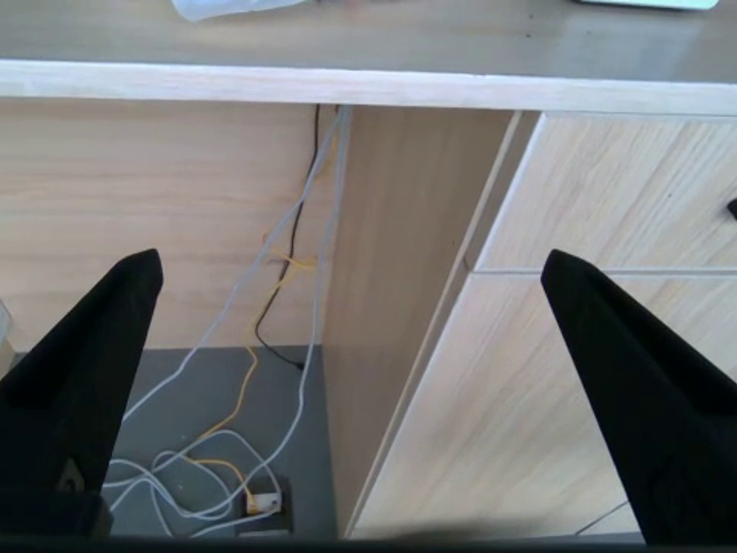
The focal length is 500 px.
- Depth difference? the spot at (x=261, y=435) vs. the spot at (x=447, y=139). Report lengths in cm. Roughly is fine.
- 66 cm.
- Estimate depth: the spot at (x=321, y=433). Report lengths in cm. Roughly is fine.
- 108 cm.
- The spot at (x=446, y=65) is how far from the camera? Report lengths in cm. Roughly is fine.
- 27 cm.
